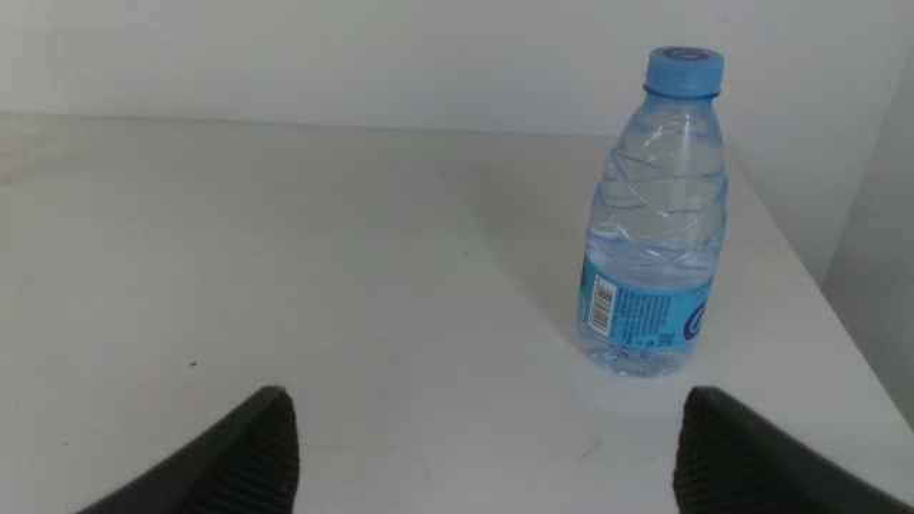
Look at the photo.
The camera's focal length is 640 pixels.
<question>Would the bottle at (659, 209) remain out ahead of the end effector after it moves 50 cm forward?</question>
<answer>no</answer>
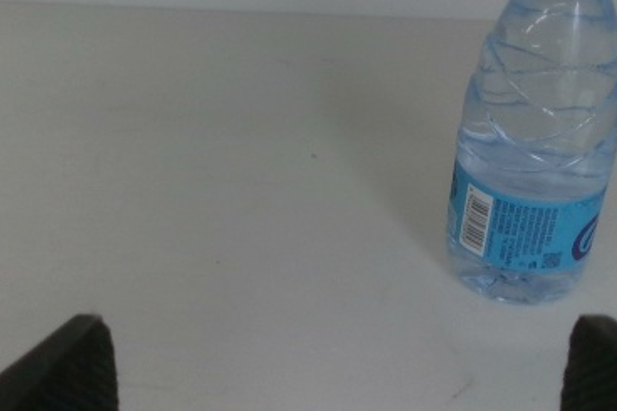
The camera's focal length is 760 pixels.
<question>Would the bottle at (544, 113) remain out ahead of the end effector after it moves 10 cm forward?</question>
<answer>yes</answer>
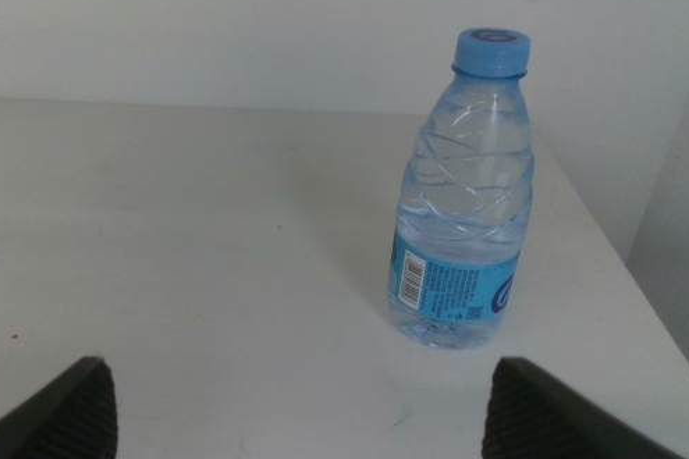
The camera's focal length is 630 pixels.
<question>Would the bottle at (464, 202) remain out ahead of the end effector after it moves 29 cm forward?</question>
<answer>no</answer>
